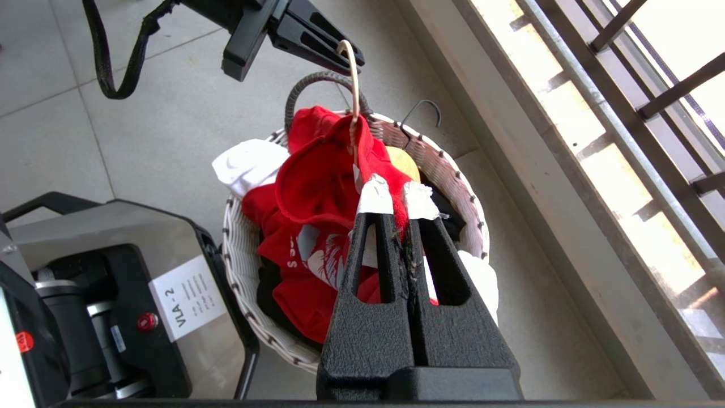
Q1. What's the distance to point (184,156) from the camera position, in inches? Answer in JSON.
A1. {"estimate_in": 35.3}

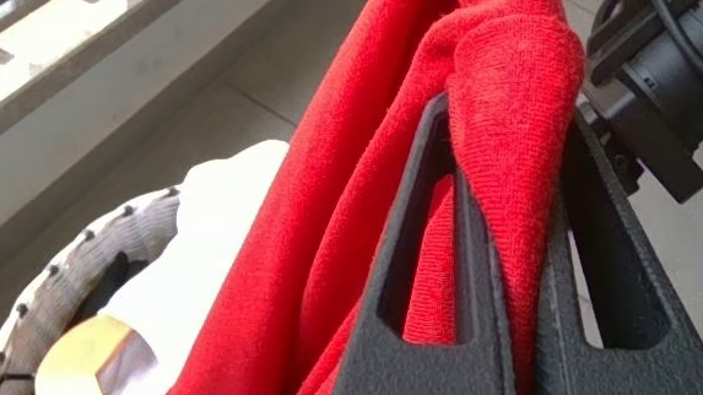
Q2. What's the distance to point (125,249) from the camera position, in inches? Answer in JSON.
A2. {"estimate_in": 30.0}

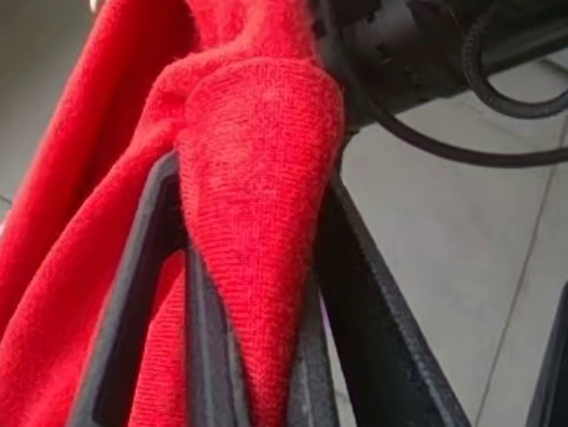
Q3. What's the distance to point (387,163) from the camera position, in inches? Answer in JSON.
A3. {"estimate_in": 57.7}

